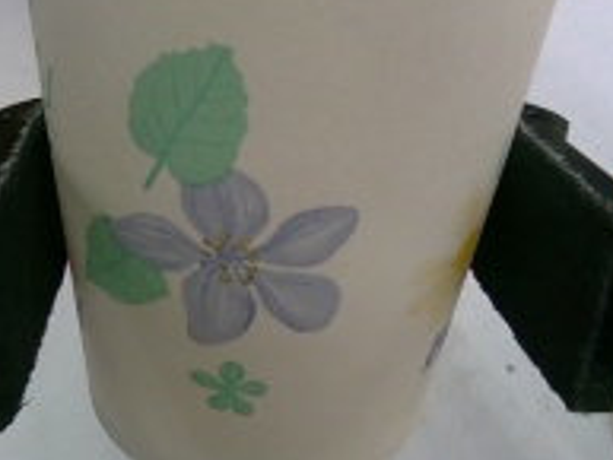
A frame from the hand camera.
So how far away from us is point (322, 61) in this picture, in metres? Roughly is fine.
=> 0.06 metres
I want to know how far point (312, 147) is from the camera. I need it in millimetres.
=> 69 millimetres
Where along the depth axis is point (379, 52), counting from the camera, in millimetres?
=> 64 millimetres
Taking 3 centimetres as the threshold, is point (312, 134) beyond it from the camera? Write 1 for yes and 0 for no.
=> 1
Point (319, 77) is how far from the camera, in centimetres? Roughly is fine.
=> 6 centimetres
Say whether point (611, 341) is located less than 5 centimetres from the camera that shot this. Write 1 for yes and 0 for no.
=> 0
